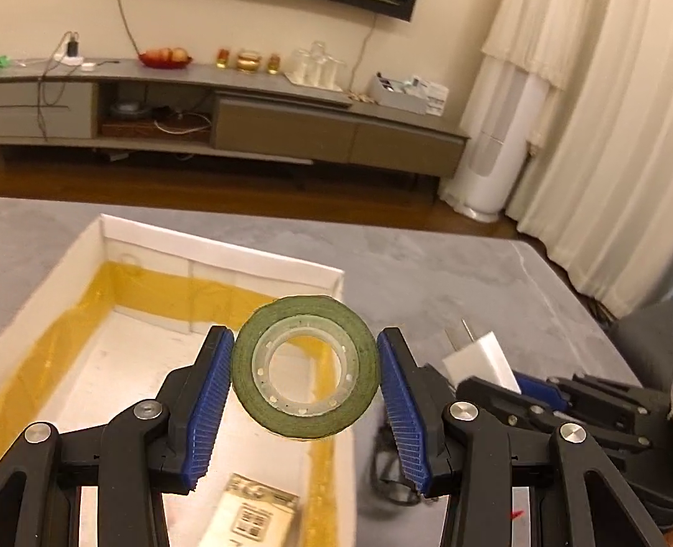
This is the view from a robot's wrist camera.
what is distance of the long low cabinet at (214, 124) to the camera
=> 1.32 m.
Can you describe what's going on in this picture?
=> A black gripper with blue pads is holding a roll of green tape above a table with a grey, marbled top. Below it is an open white box lined with yellowish tape, with a small labelled item inside. In the background are a long low cabinet with various items on it and pale curtains on the right.
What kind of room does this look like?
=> A living room
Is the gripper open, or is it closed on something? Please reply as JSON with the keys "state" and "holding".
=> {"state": "closed on an object", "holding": "roll of green tape"}
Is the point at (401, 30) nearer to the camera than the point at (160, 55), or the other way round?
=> The point at (160, 55).
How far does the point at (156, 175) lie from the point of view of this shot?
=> 1.44 m.
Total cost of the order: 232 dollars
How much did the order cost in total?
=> The order cost 232 dollars in total.
